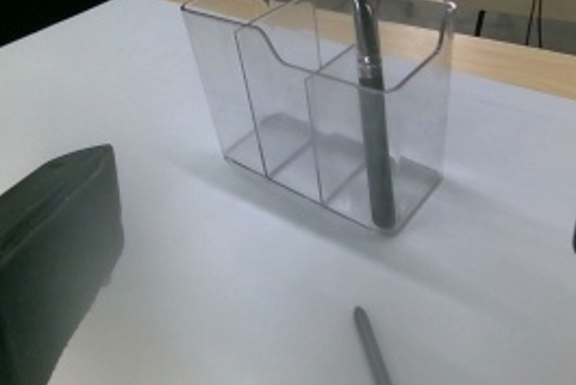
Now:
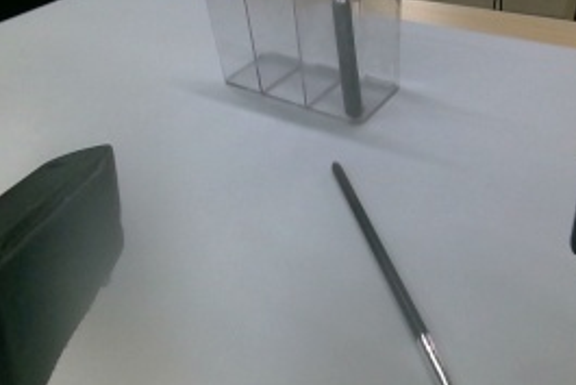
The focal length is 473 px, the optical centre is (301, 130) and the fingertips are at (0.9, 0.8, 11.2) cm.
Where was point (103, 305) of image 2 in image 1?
out of view
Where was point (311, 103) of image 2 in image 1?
[329, 198]
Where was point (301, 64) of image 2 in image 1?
[314, 134]
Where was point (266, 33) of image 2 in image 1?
[268, 98]
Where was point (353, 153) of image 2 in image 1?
[382, 286]
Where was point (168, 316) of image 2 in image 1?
out of view
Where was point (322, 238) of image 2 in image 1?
out of view
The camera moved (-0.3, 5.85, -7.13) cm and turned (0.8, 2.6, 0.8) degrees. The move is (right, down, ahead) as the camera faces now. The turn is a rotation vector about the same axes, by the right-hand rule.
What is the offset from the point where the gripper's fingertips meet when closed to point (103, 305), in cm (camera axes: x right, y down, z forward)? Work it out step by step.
In image 1: out of view, so can't triangulate
Depth: about 21.1 cm
Right of the camera = (x - centre x) * depth / focal length = (103 - 301) * 21.1 / 473 = -8.8 cm
Down from the camera = (y - centre y) * depth / focal length = (305 - 130) * 21.1 / 473 = 7.8 cm
From the fingertips = (right, down, depth) - fingertips = (-8.8, 7.8, 21.1) - (0.9, 0.8, 11.2) = (-9.7, 7.0, 9.9) cm
Between the fingers? no
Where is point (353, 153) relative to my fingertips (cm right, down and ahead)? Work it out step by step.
In image 1: (382, 286)
Lens distortion: small
With the camera's turn undone = (382, 286) rotated by (-0.8, -2.6, -0.8) degrees = (363, 291)
Disparity in y = 291 - 153 = 138 px
Pixels from centre = 291 - 130 = 161 px
Depth = (focal length * move down - pixels from centre * move ahead) / disparity = (473 * 5.85 - 161 * (-7.13)) / 138 = (2767.05 - (-1147.93)) / 138 = 3914.98 / 138 = 28.4 cm
Right of the camera = (x - centre x) * depth / focal length = (353 - 301) * 28.4 / 473 = 3.1 cm
Down from the camera = (y - centre y) * depth / focal length = (153 - 130) * 28.4 / 473 = 1.4 cm
From the fingertips = (right, down, depth) - fingertips = (3.1, 1.4, 28.4) - (0.9, 0.8, 11.2) = (2.2, 0.6, 17.2) cm
Between the fingers? no
